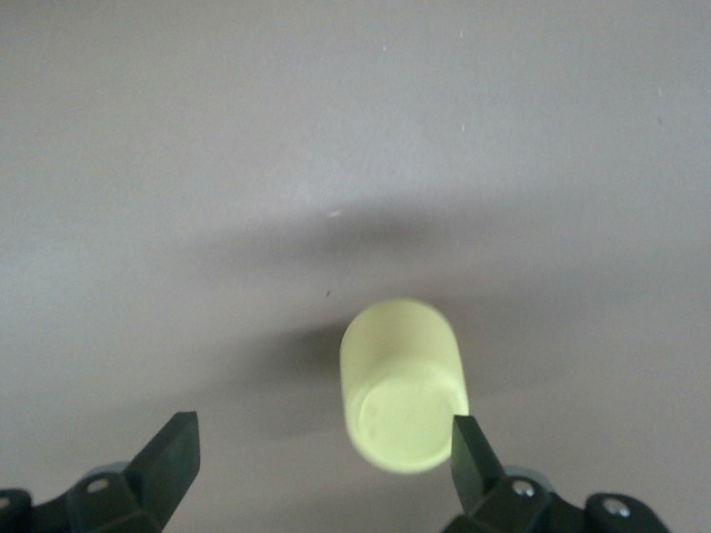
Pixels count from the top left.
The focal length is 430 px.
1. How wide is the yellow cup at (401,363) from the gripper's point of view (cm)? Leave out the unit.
5.8
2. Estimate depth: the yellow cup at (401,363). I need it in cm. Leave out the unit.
19.5
